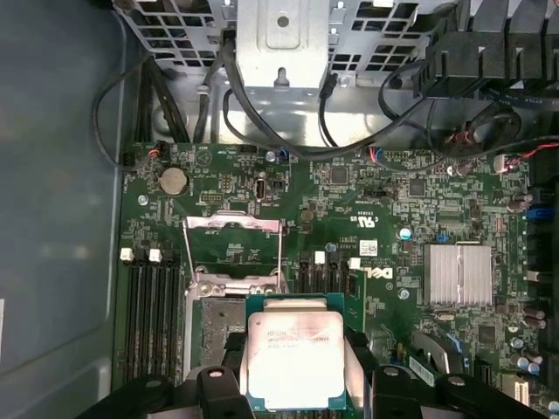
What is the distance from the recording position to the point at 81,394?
22.2cm

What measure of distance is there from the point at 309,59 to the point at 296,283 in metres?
0.150

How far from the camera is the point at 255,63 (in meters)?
0.180

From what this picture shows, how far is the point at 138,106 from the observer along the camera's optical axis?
27.8 centimetres

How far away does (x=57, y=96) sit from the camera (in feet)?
0.604

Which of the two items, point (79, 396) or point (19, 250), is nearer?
point (19, 250)

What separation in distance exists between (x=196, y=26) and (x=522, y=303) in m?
0.297

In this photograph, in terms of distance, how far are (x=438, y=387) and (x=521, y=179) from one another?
214mm

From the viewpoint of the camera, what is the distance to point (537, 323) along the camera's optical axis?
241mm

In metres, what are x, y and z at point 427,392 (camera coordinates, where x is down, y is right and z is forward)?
(0.056, 0.047, 0.107)

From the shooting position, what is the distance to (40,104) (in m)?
0.171

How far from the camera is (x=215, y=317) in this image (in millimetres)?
248

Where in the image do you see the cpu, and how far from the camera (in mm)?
[293,353], 152 mm

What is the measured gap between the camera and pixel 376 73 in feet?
0.892

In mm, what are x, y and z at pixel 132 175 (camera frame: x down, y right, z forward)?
(-28, -110, 261)

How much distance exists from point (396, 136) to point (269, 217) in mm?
119

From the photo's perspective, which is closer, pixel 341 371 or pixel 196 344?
pixel 341 371

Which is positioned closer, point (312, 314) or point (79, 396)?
point (312, 314)
